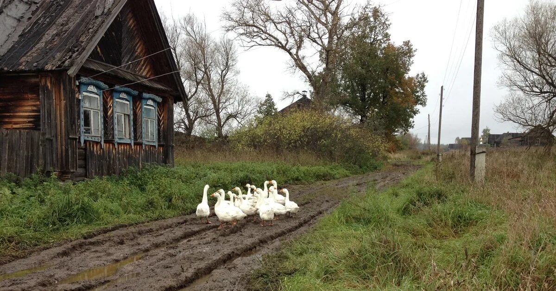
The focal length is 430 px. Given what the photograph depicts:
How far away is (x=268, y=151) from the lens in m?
25.8

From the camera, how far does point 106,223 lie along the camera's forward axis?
9203 millimetres

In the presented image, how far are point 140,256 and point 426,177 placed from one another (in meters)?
10.7

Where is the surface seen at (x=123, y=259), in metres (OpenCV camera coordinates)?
(-2.46, 1.81, 6.82)

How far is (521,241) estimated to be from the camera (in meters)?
5.07

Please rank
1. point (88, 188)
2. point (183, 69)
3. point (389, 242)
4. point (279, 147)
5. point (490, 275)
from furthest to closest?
point (183, 69) > point (279, 147) > point (88, 188) > point (389, 242) > point (490, 275)

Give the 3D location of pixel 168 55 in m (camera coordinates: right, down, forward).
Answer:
(-4.15, -3.42, 16.22)

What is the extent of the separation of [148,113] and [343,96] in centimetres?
2749

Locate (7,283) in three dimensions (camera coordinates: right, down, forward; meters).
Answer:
(-3.47, 1.78, 5.49)

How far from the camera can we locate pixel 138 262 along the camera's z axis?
6.51 meters

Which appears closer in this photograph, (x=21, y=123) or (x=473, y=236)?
(x=473, y=236)

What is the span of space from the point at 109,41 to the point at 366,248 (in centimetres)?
1152

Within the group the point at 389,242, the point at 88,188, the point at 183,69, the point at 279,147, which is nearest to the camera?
the point at 389,242

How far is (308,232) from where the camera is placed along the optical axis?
8398 millimetres

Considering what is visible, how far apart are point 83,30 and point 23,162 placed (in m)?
3.90

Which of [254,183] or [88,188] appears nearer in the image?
[88,188]

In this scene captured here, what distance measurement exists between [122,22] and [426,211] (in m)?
11.7

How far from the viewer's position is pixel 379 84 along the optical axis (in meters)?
40.0

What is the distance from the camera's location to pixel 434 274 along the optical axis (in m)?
4.61

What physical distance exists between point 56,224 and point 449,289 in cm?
736

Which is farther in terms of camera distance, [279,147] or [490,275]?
[279,147]

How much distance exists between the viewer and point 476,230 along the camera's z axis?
22.8ft

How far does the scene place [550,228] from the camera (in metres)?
5.56
